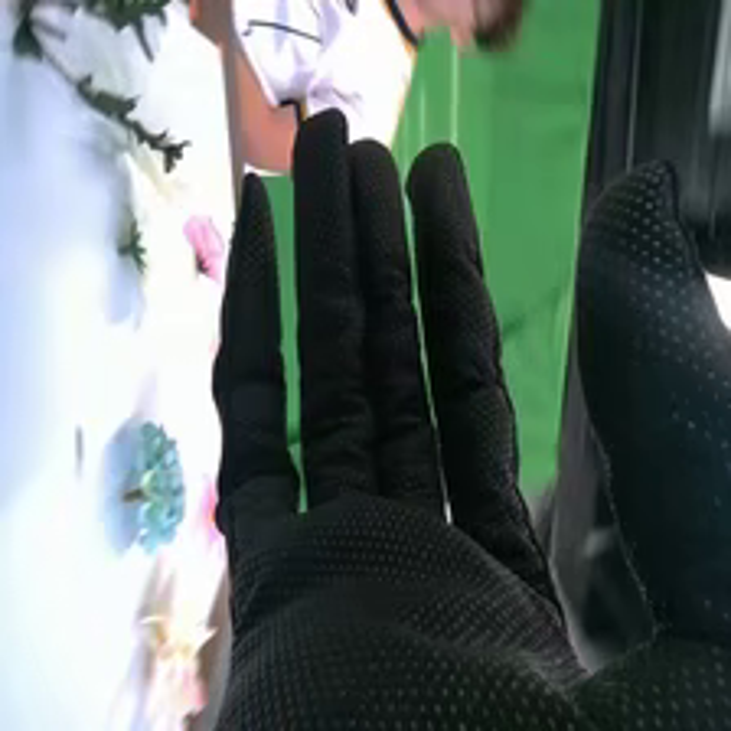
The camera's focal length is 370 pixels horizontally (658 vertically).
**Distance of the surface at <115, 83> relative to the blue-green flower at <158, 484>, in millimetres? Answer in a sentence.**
A string stretched from the blue-green flower at <158, 484> to the surface at <115, 83> would measure 138 millimetres.

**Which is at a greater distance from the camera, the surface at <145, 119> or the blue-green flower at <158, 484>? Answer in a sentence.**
Of the surface at <145, 119> and the blue-green flower at <158, 484>, the more remote from the camera is the surface at <145, 119>.

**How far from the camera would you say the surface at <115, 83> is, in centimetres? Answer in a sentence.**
Relative to the camera, the surface at <115, 83> sits at a depth of 22.0 centimetres.

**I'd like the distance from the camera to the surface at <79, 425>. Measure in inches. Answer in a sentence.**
The surface at <79, 425> sits 7.2 inches from the camera.

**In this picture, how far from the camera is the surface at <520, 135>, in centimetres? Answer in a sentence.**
In camera coordinates, the surface at <520, 135> has a depth of 122.7 centimetres.

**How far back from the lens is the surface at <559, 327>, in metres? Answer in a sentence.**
The distance between the lens and the surface at <559, 327> is 1.363 metres.

